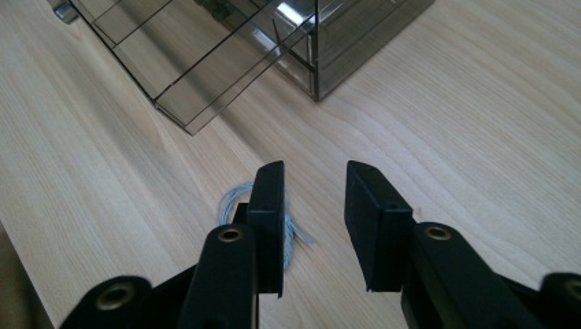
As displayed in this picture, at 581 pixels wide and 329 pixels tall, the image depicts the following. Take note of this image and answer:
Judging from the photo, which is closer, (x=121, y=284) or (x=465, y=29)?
(x=121, y=284)

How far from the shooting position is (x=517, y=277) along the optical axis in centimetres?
17.1

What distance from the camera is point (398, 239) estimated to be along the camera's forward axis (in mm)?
74

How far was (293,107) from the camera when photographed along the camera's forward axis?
8.68 inches

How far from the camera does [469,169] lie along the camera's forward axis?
0.634 ft

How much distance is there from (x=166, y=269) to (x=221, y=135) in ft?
0.32

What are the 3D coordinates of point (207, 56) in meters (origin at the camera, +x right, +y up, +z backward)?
(-0.034, 0.044, -0.123)

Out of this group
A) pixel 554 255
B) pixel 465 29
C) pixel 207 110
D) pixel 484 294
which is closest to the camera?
pixel 484 294

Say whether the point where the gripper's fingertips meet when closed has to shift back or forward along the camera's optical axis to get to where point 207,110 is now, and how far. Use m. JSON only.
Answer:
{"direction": "forward", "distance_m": 0.028}

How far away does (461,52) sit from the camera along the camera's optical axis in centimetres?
22.1

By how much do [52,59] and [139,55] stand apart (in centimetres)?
8.2

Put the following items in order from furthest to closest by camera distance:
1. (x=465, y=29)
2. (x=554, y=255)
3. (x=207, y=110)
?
(x=465, y=29)
(x=554, y=255)
(x=207, y=110)

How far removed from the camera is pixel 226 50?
5.05 inches

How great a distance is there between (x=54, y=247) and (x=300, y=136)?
0.19 m

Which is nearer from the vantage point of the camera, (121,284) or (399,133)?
(121,284)

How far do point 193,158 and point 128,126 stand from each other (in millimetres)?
63

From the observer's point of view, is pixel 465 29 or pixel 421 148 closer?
pixel 421 148

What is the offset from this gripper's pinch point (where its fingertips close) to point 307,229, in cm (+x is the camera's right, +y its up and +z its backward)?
(0.2, -3.5, -7.9)

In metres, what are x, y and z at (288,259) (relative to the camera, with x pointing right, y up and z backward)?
(-0.001, -0.059, -0.183)

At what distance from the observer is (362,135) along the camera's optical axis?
0.683 ft

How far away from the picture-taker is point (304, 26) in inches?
5.83

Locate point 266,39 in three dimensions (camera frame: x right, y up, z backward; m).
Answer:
(-0.011, 0.059, -0.140)

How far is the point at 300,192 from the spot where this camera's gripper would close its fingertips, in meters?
0.09

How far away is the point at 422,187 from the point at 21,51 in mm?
357

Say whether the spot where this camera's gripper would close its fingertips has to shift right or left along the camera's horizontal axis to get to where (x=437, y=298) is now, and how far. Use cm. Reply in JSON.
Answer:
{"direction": "right", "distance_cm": 1.9}

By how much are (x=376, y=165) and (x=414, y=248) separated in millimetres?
136

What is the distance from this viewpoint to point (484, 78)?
21.2cm
